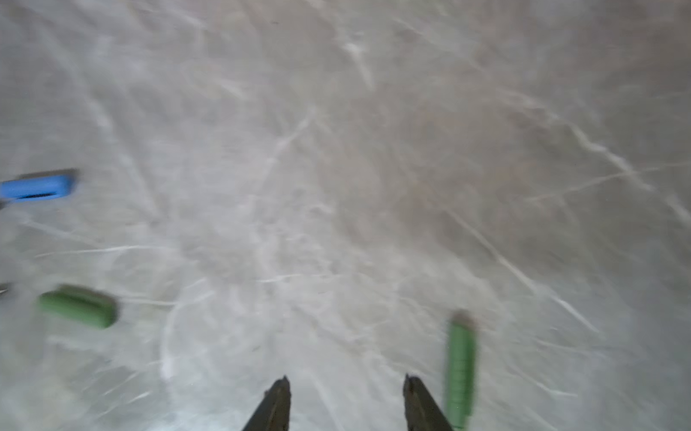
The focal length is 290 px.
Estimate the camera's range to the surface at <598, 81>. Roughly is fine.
22 centimeters
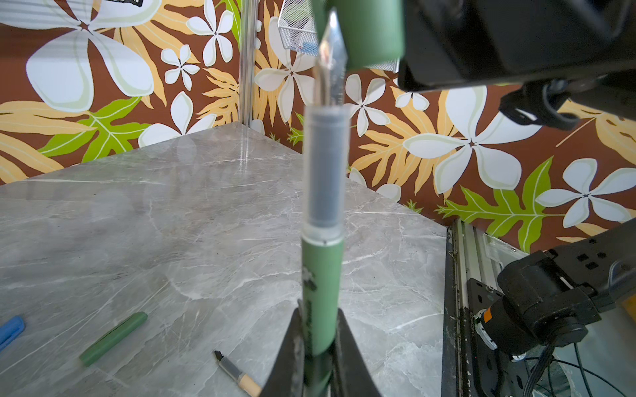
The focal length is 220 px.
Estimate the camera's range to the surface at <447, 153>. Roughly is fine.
55 centimeters
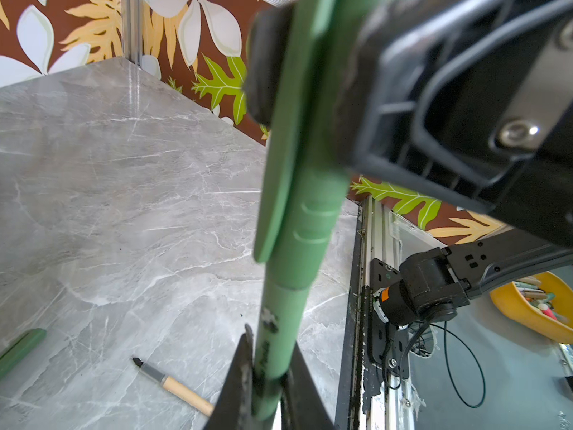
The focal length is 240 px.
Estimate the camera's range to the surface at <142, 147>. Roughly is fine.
43 centimeters
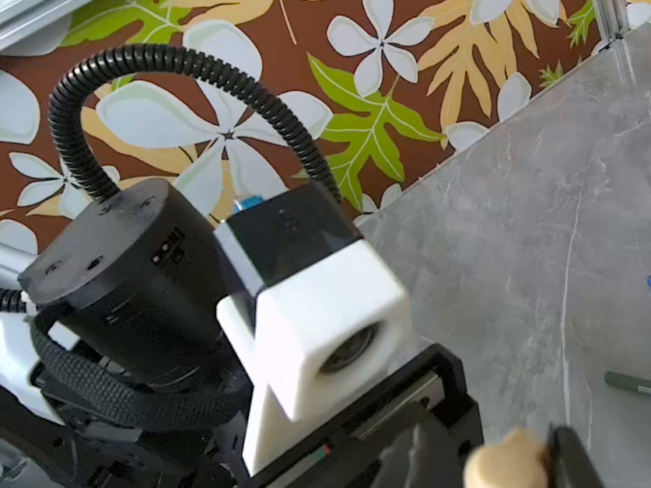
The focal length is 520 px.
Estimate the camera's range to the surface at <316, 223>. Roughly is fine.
15 centimeters
